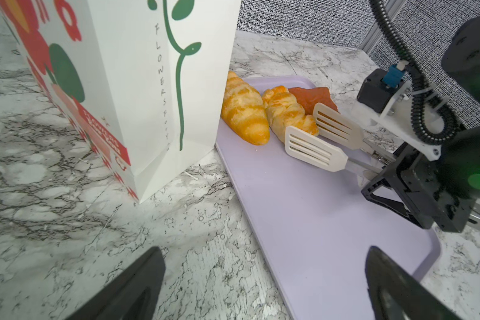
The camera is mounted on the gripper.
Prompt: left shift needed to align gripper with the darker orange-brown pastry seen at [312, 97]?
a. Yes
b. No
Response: b.

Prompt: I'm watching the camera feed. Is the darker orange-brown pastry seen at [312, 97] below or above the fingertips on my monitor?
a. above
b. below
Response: a.

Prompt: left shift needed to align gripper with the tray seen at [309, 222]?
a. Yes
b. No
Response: b.

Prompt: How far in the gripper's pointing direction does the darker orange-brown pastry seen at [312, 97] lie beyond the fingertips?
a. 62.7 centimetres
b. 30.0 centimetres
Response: b.

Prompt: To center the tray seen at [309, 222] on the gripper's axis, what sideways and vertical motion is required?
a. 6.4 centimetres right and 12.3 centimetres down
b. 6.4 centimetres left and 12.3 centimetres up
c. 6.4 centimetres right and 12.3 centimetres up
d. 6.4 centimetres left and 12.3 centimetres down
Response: a.

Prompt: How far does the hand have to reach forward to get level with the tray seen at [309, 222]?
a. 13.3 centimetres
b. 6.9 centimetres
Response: a.

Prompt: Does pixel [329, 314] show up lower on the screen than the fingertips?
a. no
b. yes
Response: b.

